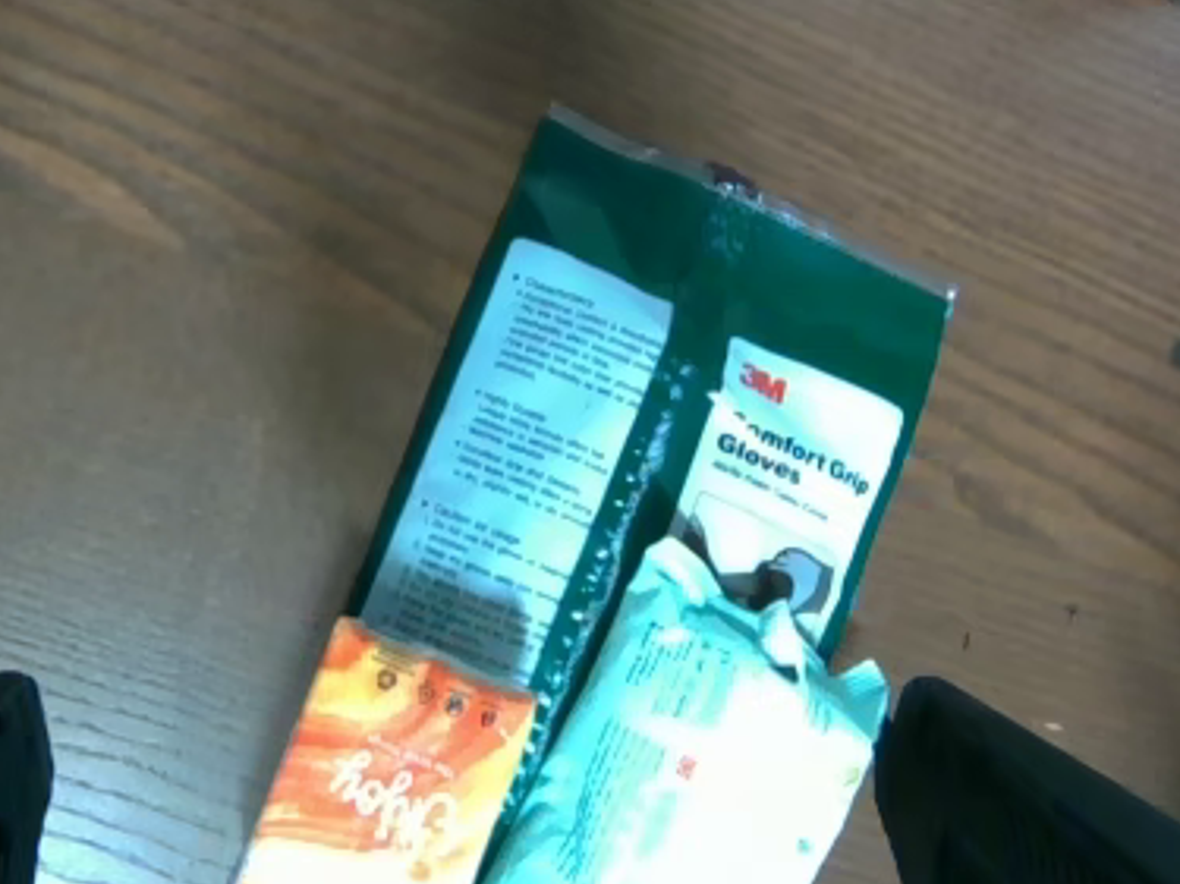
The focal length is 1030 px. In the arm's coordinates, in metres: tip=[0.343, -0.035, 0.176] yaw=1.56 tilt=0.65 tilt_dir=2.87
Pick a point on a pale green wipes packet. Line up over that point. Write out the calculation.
Pale green wipes packet: pixel (706, 769)
Going straight down, the gripper lands at: (315, 610)
Gap right in the image ~ 0.092 m
Gap up in the image ~ -0.035 m
Image right, in the arm's axes = (cos(yaw), sin(yaw)) = (cos(1.56), sin(1.56)) = (0.011, 1.000)
Image up, in the arm's axes = (-sin(yaw), cos(yaw)) = (-1.000, 0.011)
Move = gap right * image right + gap up * image up = 0.092 * (0.011, 1.000) + (-0.035) * (-1.000, 0.011) = (0.036, 0.092) m
Target = tip + move = (0.343, -0.035) + (0.036, 0.092) = (0.379, 0.057) m
Length of the move = sqrt(0.036**2 + 0.092**2) = 0.099 m
Lined up before moving (within 0.02 m)? 0.099 >= 0.02, so no
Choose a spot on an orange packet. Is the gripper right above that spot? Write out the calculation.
Orange packet: pixel (382, 806)
Going straight down, the gripper lands at: (315, 610)
Gap right in the image ~ 0.013 m
Gap up in the image ~ -0.041 m
Image right, in the arm's axes = (cos(yaw), sin(yaw)) = (cos(1.56), sin(1.56)) = (0.011, 1.000)
Image up, in the arm's axes = (-sin(yaw), cos(yaw)) = (-1.000, 0.011)
Move = gap right * image right + gap up * image up = 0.013 * (0.011, 1.000) + (-0.041) * (-1.000, 0.011) = (0.041, 0.013) m
Target = tip + move = (0.343, -0.035) + (0.041, 0.013) = (0.384, -0.022) m
Length of the move = sqrt(0.041**2 + 0.013**2) = 0.043 m
Lined up (within 0.02 m)? 0.043 >= 0.02, so no
